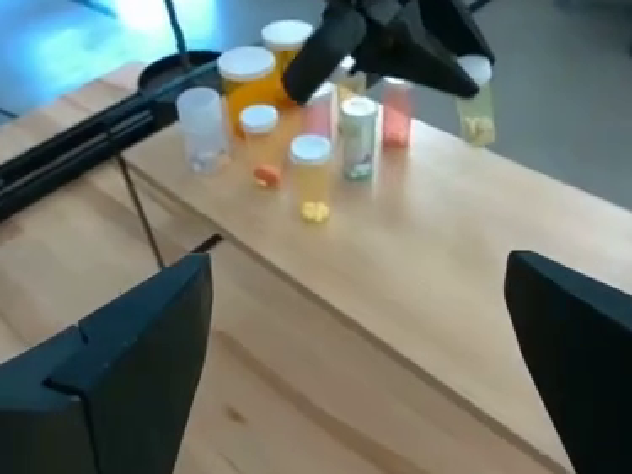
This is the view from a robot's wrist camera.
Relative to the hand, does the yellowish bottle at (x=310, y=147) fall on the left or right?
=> Left
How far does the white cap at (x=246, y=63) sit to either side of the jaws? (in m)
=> Left by 0.069 m
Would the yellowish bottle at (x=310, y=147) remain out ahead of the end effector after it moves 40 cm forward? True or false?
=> False
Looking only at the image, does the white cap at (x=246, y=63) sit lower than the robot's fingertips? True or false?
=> False
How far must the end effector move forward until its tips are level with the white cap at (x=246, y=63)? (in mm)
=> 341 mm
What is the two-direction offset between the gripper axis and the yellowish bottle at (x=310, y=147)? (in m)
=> Left by 0.018 m and down by 0.044 m
